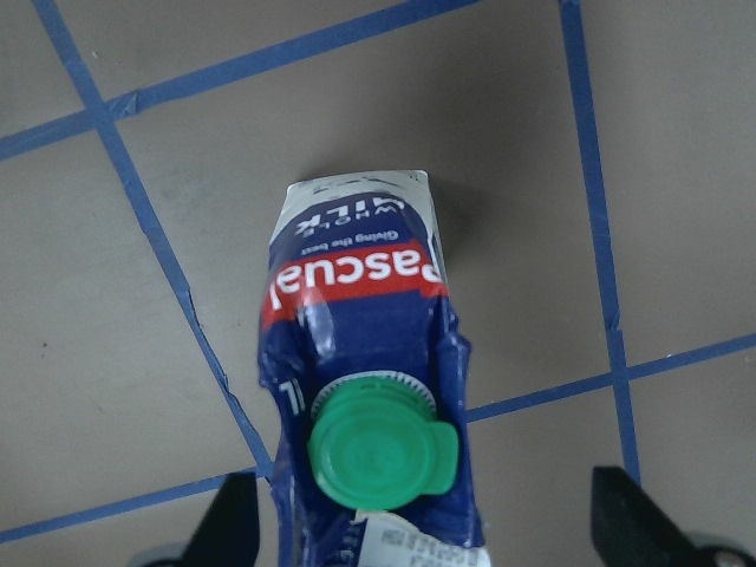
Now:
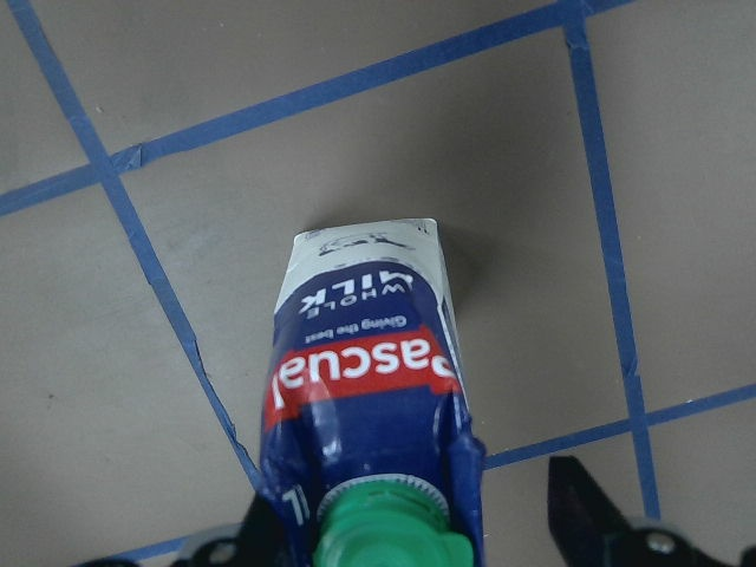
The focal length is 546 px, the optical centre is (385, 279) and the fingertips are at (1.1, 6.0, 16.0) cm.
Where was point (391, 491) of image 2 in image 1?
[382, 385]
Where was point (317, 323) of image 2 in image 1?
[312, 239]
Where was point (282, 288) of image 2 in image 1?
[277, 225]
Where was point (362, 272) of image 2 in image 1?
[355, 199]
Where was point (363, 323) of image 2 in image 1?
[356, 237]
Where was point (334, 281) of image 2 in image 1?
[329, 208]
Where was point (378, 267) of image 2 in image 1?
[371, 195]
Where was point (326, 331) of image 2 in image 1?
[321, 244]
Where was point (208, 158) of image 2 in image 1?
[203, 106]
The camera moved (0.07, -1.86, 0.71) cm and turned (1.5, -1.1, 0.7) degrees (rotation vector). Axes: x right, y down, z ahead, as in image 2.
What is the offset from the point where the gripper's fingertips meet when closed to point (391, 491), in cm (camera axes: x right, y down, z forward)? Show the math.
Match in image 1: (382, 385)
Lens distortion: small
With the camera's turn undone = (382, 385) rotated by (-1.5, 1.1, -0.7) degrees = (394, 400)
Disparity in y = 400 − 491 = -91 px
Pixels from centre = 400 − 279 = 121 px
Depth = (focal length × move down − pixels from centre × move ahead) ÷ disparity = (546 × (-1.86) − 121 × 0.71) ÷ (-91) = (-1015.56 − 85.91) ÷ (-91) = -1101.47 ÷ (-91) = 12.1 cm
Right of the camera = (x − centre x) × depth ÷ focal length = (391 − 385) × 12.1 ÷ 546 = 0.1 cm
Down from the camera = (y − centre y) × depth ÷ focal length = (491 − 279) × 12.1 ÷ 546 = 4.7 cm
Offset = (right, down, depth) − fingertips = (0.1, 4.7, 12.1) − (1.1, 6.0, 16.0) = (-1.0, -1.3, -3.9) cm
Would closing now pinch that exact spot? maybe
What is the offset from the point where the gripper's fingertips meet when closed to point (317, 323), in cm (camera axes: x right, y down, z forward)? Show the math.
Match in image 1: (312, 239)
Lens distortion: small
With the camera's turn undone = (312, 239) rotated by (-1.5, 1.1, -0.7) degrees = (322, 254)
Disparity in y = 254 − 323 = -69 px
Pixels from centre = 254 − 279 = -25 px
Depth = (focal length × move down − pixels from centre × move ahead) ÷ disparity = (546 × (-1.86) − (-25) × 0.71) ÷ (-69) = (-1015.56 − (-17.75)) ÷ (-69) = -997.81 ÷ (-69) = 14.5 cm
Right of the camera = (x − centre x) × depth ÷ focal length = (317 − 385) × 14.5 ÷ 546 = -1.8 cm
Down from the camera = (y − centre y) × depth ÷ focal length = (323 − 279) × 14.5 ÷ 546 = 1.2 cm
Offset = (right, down, depth) − fingertips = (-1.8, 1.2, 14.5) − (1.1, 6.0, 16.0) = (-2.9, -4.8, -1.5) cm
Would closing now pinch that exact spot? no
